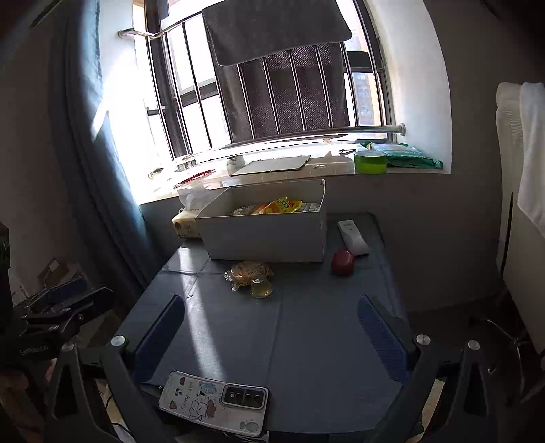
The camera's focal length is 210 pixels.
Range to the spot at x=352, y=363? Measure in centimeters. Roughly is fine.
24
Range to the white remote-like bar at x=353, y=237? Measure in centimeters. Roughly is fine.
45
Range to the spot at x=142, y=123? Measure in centimeters. Roughly is fine.
79
Range to the spot at x=302, y=77? Measure in centimeters. Roughly is fine.
76
Range to the spot at x=411, y=95? Measure in centimeters. Roughly is fine.
56
